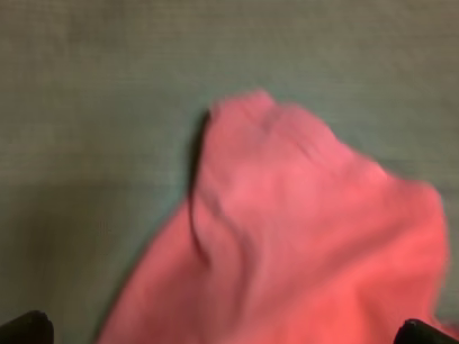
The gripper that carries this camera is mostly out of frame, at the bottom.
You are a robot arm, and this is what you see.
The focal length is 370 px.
(1) my fingertips and the fabric at pixel <288, 270>, less than 20 centimetres apart?
Solution: yes
